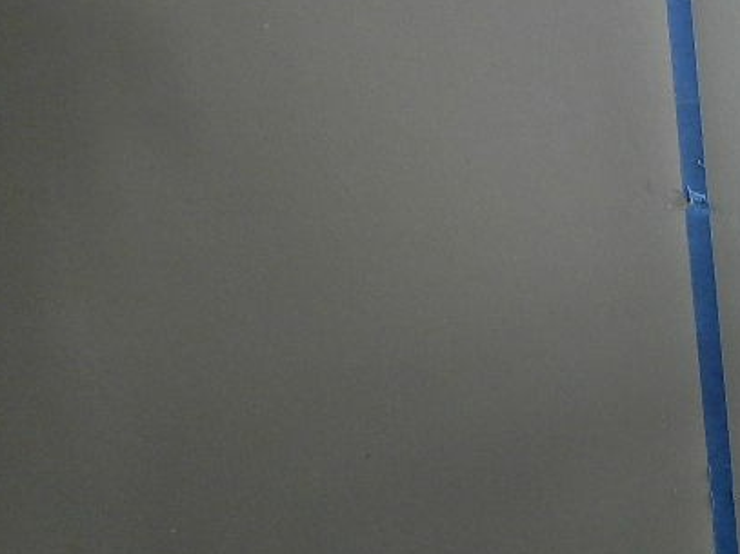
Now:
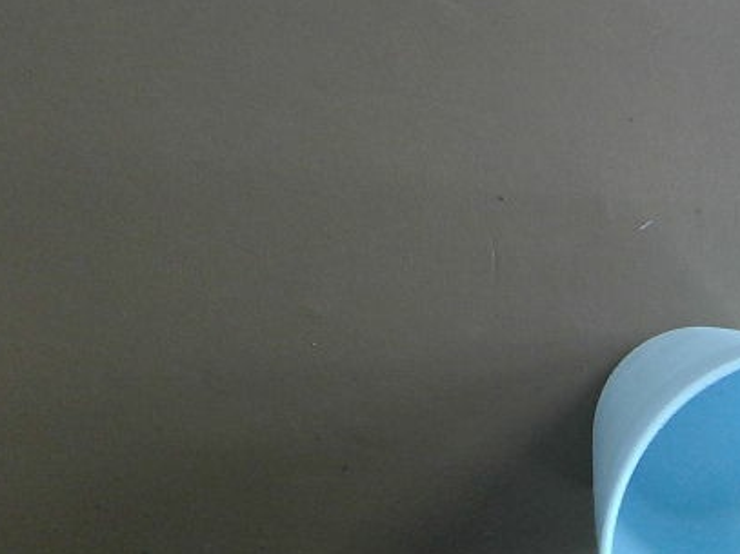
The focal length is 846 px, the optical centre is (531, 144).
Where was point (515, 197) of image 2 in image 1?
out of view
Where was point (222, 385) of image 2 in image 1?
out of view
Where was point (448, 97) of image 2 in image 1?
out of view
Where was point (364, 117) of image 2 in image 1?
out of view
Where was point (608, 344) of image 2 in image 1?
out of view
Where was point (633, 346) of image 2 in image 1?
out of view
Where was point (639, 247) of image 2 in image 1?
out of view
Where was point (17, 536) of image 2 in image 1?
out of view
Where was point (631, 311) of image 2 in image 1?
out of view
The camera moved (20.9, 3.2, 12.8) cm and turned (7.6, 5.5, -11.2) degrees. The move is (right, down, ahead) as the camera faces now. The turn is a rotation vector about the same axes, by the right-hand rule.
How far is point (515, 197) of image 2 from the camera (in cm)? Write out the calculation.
Match in image 1: out of view, so can't triangulate
Depth ~ 23.5 cm
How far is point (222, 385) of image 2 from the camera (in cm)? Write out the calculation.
Match in image 1: out of view, so can't triangulate
Depth ~ 22.7 cm
